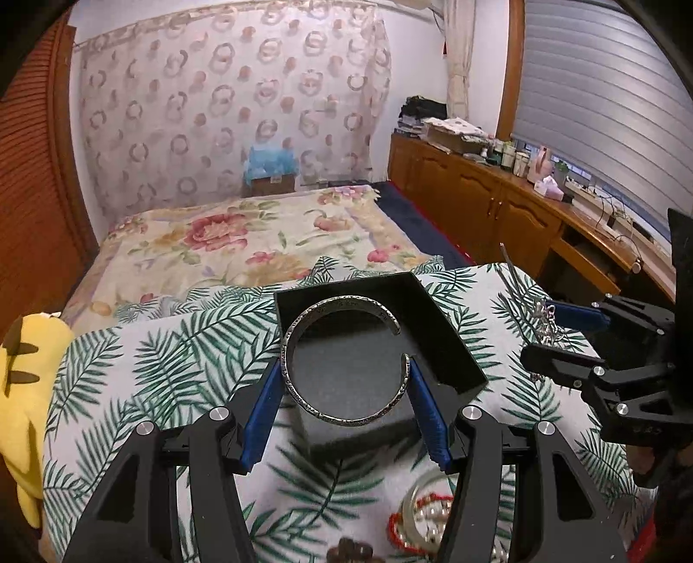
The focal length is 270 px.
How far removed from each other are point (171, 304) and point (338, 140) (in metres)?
1.721

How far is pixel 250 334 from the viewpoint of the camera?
0.813ft

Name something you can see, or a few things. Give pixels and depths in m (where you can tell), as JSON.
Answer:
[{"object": "silver cuff bangle", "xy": [344, 362]}, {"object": "table", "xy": [129, 367], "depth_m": 0.196}, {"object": "pale bangle", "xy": [422, 504]}, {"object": "open black box", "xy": [450, 338], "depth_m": 0.198}]

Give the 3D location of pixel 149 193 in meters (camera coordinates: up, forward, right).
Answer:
(0.734, 1.442, -1.428)

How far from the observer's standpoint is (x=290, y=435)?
0.180m

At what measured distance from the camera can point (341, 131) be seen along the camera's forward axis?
5.661ft

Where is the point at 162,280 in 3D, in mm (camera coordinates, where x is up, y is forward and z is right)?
(46, 704, -586)

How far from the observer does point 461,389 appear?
185mm

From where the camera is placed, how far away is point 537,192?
1.022m

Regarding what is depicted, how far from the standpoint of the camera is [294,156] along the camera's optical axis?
5.759 ft

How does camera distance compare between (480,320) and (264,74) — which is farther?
(264,74)

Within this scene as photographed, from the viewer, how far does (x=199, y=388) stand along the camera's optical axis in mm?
198

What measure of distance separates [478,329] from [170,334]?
1.101 feet

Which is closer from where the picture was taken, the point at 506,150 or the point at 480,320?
the point at 480,320

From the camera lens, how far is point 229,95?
50.50 inches

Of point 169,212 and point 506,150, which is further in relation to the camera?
point 506,150

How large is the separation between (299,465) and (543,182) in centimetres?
147.3

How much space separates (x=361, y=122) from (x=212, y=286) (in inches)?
67.74
